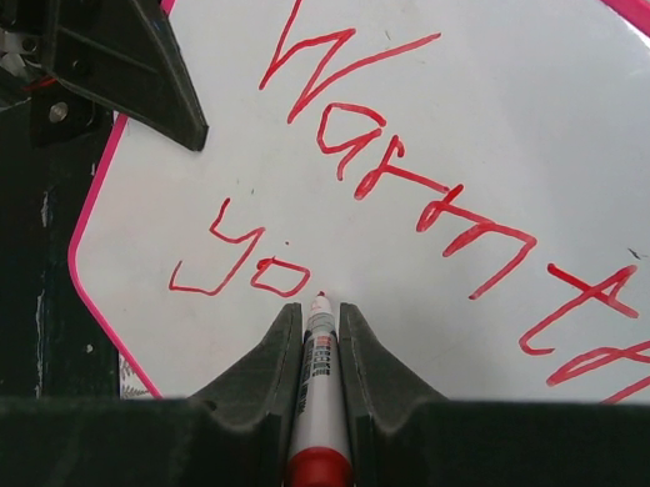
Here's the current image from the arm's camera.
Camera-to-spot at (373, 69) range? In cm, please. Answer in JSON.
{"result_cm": 17}
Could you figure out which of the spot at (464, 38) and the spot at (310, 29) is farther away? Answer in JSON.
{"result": "spot at (310, 29)"}
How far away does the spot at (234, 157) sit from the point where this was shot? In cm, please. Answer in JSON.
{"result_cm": 21}
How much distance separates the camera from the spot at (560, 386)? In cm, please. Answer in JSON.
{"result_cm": 15}
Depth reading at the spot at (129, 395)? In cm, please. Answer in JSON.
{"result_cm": 34}
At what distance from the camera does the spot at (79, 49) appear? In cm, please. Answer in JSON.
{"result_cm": 22}
